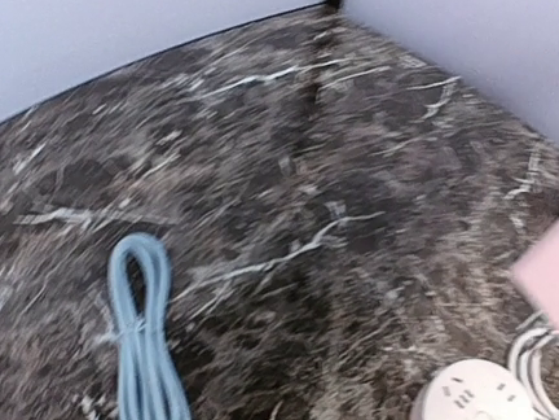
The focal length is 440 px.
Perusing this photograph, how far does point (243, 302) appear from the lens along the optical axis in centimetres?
35.7

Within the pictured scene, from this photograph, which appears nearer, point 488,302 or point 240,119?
point 488,302

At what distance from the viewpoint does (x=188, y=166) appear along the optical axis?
45.3cm

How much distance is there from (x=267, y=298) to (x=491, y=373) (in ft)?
0.632

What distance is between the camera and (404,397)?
316 millimetres

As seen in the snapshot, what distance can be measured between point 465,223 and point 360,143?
0.153 m

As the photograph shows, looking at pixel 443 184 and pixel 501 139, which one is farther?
pixel 501 139

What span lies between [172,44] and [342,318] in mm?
492

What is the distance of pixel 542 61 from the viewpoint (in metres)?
0.612

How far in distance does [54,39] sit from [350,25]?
0.488m

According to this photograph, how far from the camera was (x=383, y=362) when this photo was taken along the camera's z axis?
1.095ft

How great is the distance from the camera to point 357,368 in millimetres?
328

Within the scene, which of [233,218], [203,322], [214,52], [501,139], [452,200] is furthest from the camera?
[214,52]

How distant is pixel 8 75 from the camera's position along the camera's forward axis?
469 millimetres

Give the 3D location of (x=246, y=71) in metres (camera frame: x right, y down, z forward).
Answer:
(-0.044, -0.188, 0.587)

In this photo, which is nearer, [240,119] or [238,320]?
[238,320]

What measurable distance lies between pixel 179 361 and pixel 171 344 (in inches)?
0.60

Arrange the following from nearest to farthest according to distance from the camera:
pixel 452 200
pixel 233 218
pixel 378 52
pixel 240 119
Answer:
pixel 233 218
pixel 452 200
pixel 240 119
pixel 378 52

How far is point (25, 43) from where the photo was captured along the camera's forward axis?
1.514 feet

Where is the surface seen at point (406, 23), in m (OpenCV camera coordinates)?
(0.240, -0.353, 0.770)

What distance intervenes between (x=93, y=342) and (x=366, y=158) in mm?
342

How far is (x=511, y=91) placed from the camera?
26.82 inches

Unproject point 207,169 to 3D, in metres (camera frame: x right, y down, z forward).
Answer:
(-0.074, -0.042, 0.454)
